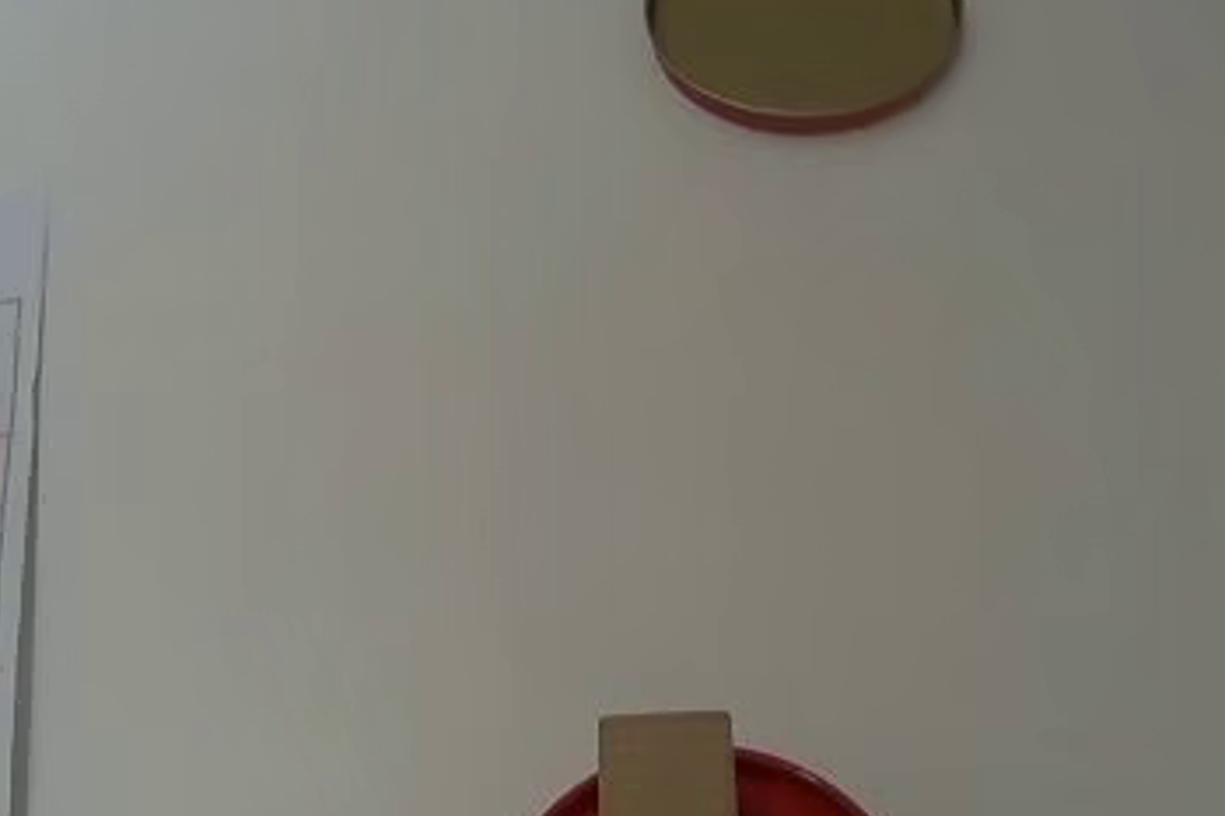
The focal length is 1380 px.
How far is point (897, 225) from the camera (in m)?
0.267
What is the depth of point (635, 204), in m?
0.273
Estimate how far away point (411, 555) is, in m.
0.239
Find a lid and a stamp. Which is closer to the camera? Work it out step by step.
Lid: pixel (806, 15), depth: about 29.2 cm
Stamp: pixel (673, 810), depth: about 17.0 cm
Depths: 17.0 < 29.2
Closer to the camera: stamp
